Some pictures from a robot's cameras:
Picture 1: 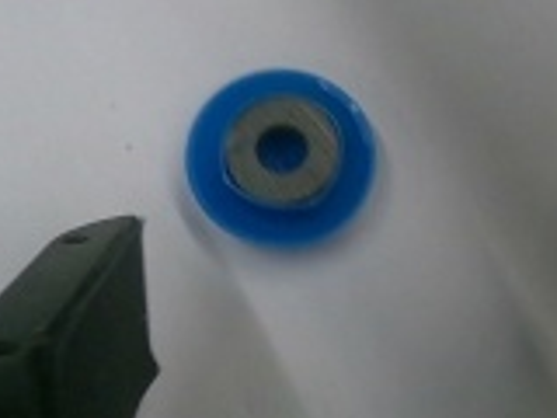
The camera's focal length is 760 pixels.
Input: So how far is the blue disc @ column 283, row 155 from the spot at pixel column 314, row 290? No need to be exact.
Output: 22 mm
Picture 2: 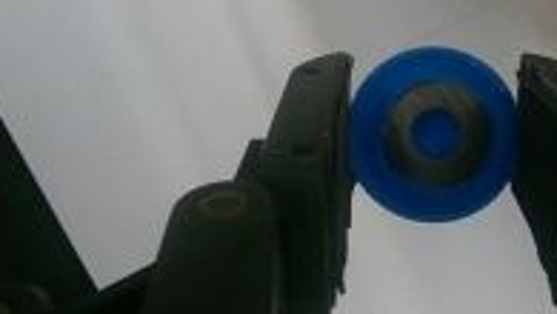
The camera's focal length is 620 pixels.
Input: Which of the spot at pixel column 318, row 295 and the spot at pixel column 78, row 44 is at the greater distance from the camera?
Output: The spot at pixel column 78, row 44
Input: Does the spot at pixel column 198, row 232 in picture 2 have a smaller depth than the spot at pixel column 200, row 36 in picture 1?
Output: Yes
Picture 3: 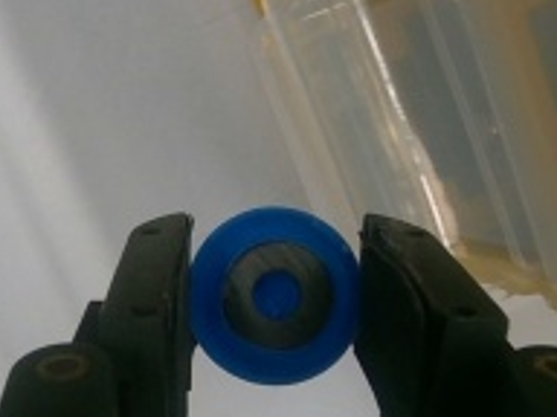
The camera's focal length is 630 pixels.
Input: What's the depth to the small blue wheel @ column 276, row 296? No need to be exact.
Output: 91 mm
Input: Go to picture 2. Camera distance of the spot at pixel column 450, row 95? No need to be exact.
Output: 86 mm
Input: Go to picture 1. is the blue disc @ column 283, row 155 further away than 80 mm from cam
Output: Yes
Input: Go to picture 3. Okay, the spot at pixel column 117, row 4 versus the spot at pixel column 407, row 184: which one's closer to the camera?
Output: The spot at pixel column 407, row 184
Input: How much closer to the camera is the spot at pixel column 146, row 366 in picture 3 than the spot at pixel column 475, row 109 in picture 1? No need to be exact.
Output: 55 mm
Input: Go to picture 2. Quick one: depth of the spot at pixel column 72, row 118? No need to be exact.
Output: 358 mm
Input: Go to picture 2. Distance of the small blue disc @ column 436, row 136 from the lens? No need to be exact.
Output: 87 mm
